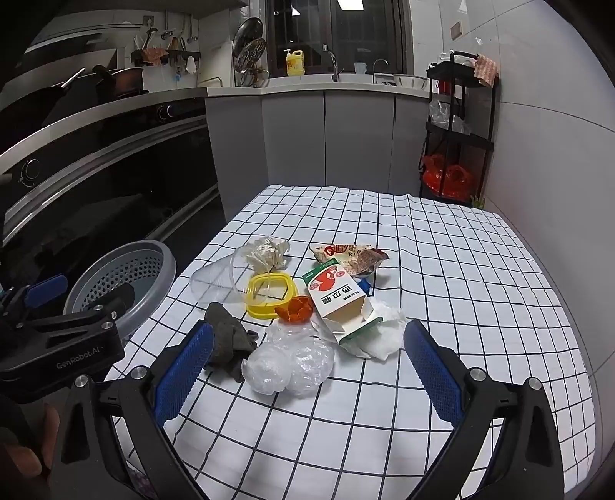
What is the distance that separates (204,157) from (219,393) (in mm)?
826

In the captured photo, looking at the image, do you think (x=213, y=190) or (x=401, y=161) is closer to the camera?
(x=213, y=190)

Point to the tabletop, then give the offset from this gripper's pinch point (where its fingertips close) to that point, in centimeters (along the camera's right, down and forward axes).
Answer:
(481, 277), offset (28.7, -1.2, 19.0)

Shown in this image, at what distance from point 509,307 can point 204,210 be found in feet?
3.115

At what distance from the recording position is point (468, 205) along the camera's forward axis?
0.787 metres

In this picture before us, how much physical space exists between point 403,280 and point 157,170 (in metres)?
0.703

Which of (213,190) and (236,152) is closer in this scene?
(213,190)

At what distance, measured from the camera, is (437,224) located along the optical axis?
1.494 feet

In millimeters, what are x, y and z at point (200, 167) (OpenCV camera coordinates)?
(-400, -350, 759)

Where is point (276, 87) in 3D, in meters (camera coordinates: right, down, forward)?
(-0.173, -0.924, 0.992)

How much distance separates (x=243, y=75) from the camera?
1185mm

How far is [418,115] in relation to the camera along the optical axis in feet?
3.005

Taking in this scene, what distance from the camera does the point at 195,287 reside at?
31.0 centimetres

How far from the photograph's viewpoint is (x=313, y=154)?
3.943ft

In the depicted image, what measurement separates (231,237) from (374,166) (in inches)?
38.79

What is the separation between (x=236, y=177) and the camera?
39.75 inches

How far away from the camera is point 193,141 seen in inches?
26.89

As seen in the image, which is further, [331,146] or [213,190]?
[331,146]
